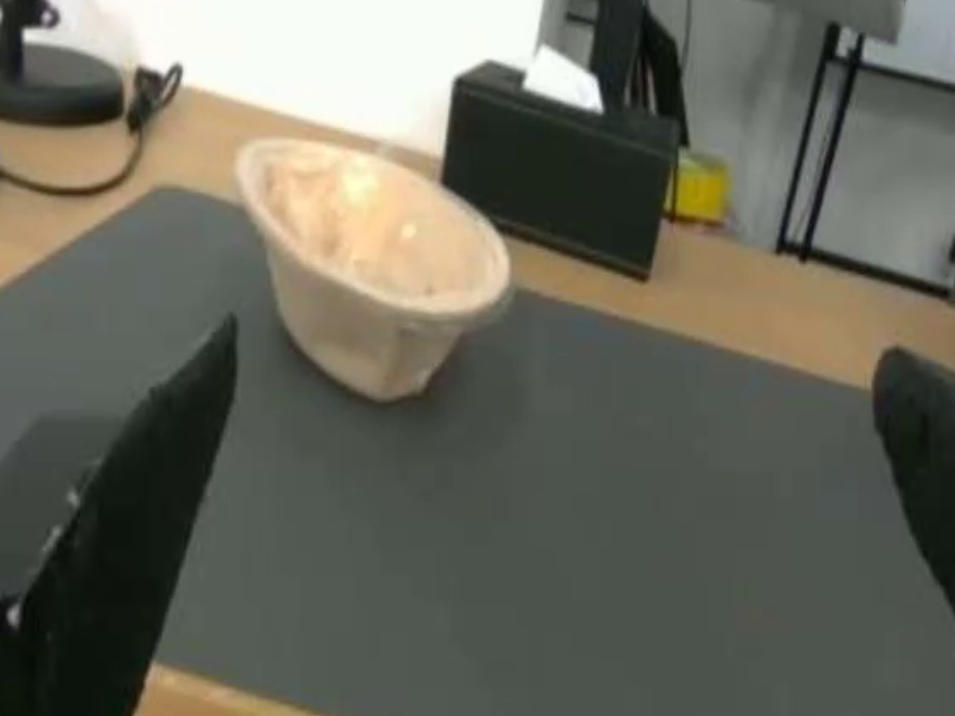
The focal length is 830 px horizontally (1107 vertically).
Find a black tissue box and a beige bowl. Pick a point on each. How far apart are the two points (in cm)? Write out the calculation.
Black tissue box: pixel (567, 179), depth ≈ 72.2 cm
Beige bowl: pixel (384, 299), depth ≈ 41.0 cm
Difference across the image ≈ 15.5 cm
Depth difference = 72.2 − 41.0 = 31.2 cm
Distance = √(difference across the image² + depth difference²) = √(15.5² + 31.2²) = 34.8 cm
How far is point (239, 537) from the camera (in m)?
0.365
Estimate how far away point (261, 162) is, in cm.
52.6
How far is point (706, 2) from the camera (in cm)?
310.8
